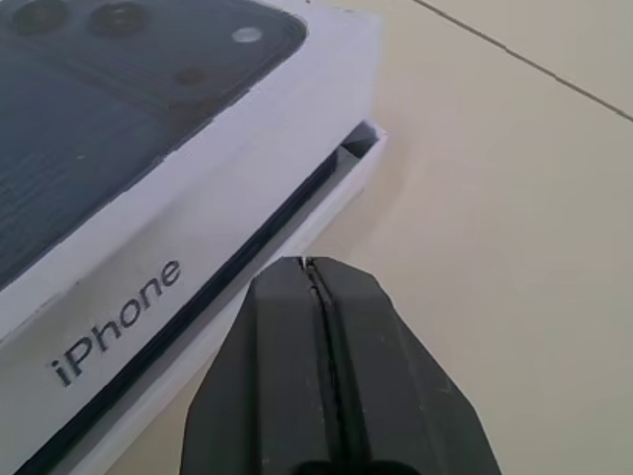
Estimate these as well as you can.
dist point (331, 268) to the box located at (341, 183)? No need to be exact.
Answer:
Best guess: 7 centimeters.
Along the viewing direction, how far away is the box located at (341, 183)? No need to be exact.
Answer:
Looks like 15 centimeters.
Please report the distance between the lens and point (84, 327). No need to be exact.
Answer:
It's 10 centimeters away.
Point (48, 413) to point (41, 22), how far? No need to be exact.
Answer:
roughly 9 centimeters
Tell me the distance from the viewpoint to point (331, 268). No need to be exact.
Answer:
Somewhere near 9 centimeters.
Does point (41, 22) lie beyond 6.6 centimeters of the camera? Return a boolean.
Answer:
true
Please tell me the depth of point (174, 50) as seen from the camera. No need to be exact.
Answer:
Point (174, 50) sits about 13 centimeters away.
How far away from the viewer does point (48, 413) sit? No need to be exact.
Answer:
About 10 centimeters from the camera.
